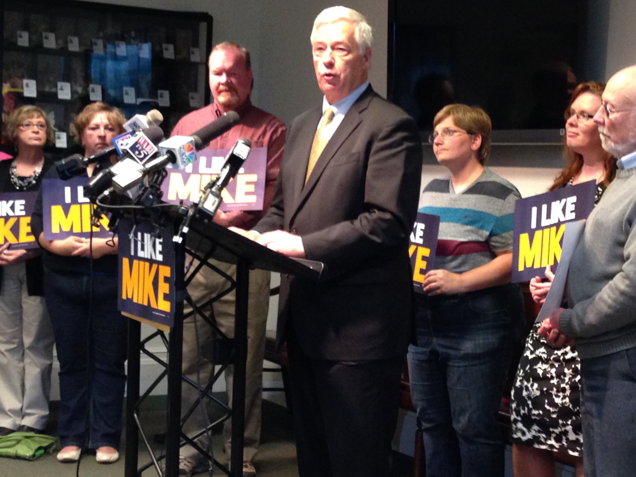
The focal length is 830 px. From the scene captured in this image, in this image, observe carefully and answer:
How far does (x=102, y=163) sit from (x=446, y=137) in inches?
57.5

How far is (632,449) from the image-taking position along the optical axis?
1989 millimetres

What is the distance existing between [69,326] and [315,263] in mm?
2449

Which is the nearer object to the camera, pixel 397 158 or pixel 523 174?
pixel 397 158

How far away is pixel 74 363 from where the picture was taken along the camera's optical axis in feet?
13.7

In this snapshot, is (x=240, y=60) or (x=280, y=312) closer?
(x=280, y=312)

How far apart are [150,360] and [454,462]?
2.96 m

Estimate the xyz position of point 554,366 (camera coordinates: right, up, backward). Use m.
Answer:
(0.74, -0.40, -2.57)

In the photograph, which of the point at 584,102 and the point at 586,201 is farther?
the point at 584,102

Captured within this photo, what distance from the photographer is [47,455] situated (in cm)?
423

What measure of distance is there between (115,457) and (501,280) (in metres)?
2.23

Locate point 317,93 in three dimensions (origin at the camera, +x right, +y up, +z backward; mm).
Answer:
(-2, 938, -5344)

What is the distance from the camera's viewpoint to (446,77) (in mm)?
4152

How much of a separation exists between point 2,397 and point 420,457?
7.64 ft

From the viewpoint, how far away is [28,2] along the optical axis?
17.9 feet

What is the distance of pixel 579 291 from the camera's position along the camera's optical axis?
2152 mm

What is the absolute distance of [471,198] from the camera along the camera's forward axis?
3.07 meters

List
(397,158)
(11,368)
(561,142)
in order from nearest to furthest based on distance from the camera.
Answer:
1. (397,158)
2. (561,142)
3. (11,368)

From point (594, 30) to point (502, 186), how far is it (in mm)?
878

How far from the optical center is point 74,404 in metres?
4.18

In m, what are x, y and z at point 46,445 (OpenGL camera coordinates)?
(-1.39, -1.06, -4.25)

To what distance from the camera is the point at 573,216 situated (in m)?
2.33

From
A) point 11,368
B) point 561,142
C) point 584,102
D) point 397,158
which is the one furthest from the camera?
point 11,368
